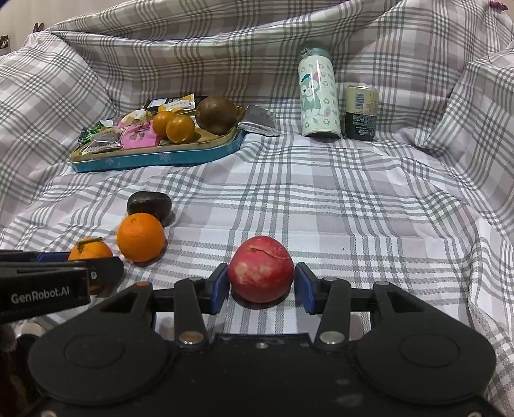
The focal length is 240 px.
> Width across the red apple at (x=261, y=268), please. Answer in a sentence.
The span of the red apple at (x=261, y=268) from edge to edge is 3.6 cm.
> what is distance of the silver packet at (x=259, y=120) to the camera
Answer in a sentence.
The silver packet at (x=259, y=120) appears at a camera distance of 36.3 cm.
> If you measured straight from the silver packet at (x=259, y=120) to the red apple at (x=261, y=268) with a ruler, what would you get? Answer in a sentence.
As the crow flies, the silver packet at (x=259, y=120) to the red apple at (x=261, y=268) is 29.6 cm.
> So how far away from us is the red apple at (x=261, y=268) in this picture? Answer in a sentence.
From the lens, the red apple at (x=261, y=268) is about 12.3 cm away.
